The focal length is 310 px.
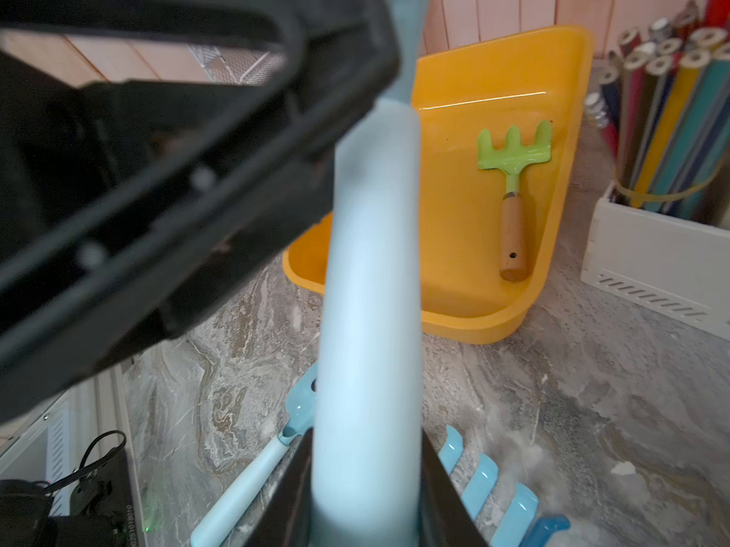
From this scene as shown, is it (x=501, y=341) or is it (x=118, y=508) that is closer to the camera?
(x=501, y=341)

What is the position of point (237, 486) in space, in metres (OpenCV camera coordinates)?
(-0.115, 0.178, 0.276)

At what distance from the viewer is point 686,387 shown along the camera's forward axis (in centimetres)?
20.2

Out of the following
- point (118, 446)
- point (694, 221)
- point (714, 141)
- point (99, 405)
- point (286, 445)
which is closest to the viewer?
point (714, 141)

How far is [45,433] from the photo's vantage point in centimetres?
45.5

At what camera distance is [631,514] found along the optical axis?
18.5cm

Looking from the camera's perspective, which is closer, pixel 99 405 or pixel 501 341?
pixel 501 341

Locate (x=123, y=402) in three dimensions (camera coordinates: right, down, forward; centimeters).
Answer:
(-33.5, 16.7, 42.7)

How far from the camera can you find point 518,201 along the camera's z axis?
301 millimetres

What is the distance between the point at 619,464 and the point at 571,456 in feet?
0.085

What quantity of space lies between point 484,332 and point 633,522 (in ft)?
0.422

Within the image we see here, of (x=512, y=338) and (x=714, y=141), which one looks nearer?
(x=714, y=141)

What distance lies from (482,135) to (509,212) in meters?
0.127

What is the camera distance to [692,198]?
167mm

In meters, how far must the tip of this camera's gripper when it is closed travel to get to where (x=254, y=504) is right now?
0.259

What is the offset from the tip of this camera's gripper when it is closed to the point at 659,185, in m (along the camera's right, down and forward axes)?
(0.158, -0.094, 0.068)

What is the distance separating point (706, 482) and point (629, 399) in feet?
0.158

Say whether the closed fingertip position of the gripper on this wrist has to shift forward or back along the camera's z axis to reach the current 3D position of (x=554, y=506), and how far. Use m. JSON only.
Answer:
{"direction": "forward", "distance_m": 0.105}

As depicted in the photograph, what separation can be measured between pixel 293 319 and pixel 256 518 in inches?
7.21

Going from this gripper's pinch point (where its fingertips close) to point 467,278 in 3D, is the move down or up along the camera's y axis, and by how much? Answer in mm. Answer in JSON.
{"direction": "up", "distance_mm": 45}

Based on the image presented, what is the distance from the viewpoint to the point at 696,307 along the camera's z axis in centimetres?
20.5

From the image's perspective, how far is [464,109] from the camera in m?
0.433

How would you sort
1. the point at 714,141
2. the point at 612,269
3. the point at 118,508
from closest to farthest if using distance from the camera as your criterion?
the point at 714,141 → the point at 612,269 → the point at 118,508

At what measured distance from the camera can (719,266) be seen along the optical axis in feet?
0.587

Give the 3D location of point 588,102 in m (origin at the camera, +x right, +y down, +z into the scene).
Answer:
(0.116, -0.083, 0.157)

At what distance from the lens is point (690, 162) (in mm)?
148

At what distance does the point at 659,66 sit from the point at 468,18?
1.559 ft
